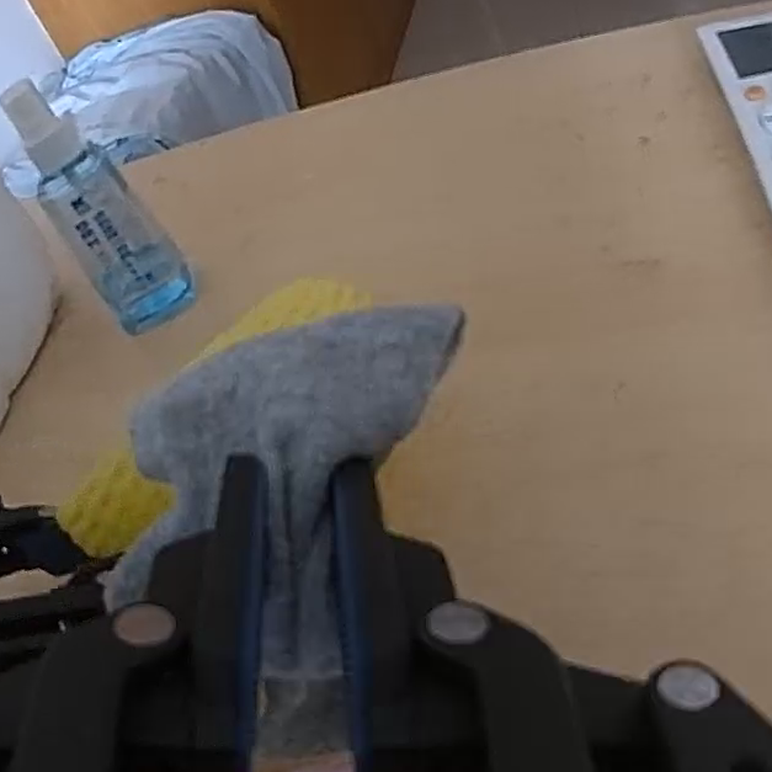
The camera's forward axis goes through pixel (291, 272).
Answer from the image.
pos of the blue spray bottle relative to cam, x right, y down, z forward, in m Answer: (-0.076, -0.013, 0.333)
